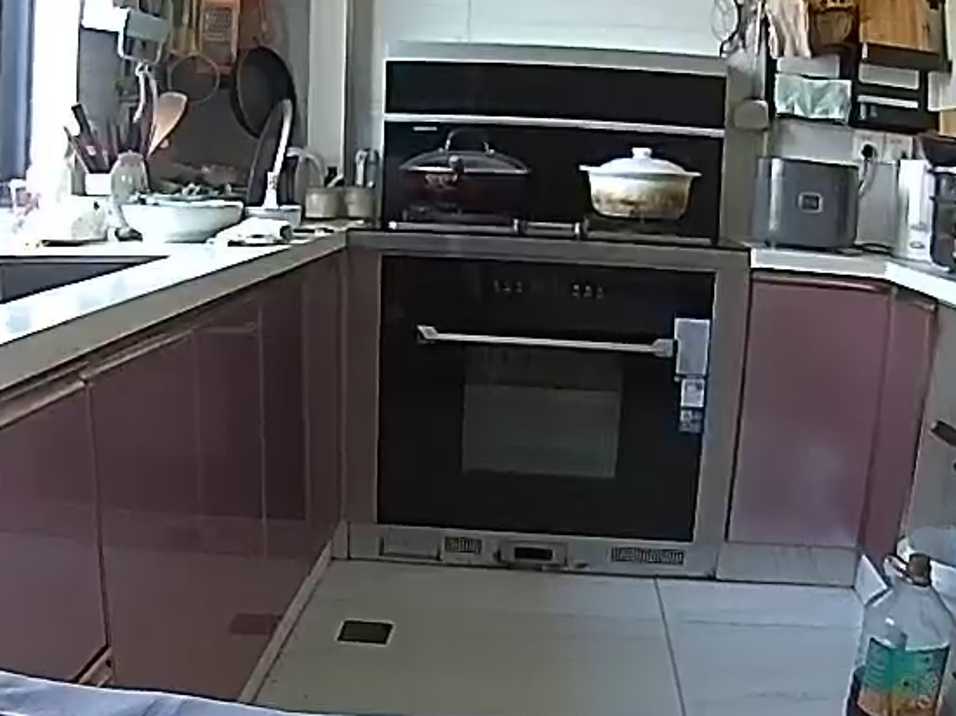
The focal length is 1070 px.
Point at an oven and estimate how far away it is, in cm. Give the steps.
Pixel: (550, 395)
Opposite edges: (541, 566), (554, 240)
Span in the image = √((554 - 541)² + (566 - 240)²) = 326 px
Physical span ≈ 77.1 cm
Distance from the camera = focal length × physical span / span in the image = 1070 × 77.1 / 326 = 253.1 cm
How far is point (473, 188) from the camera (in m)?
2.470
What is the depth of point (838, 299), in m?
2.293
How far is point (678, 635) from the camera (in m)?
2.243
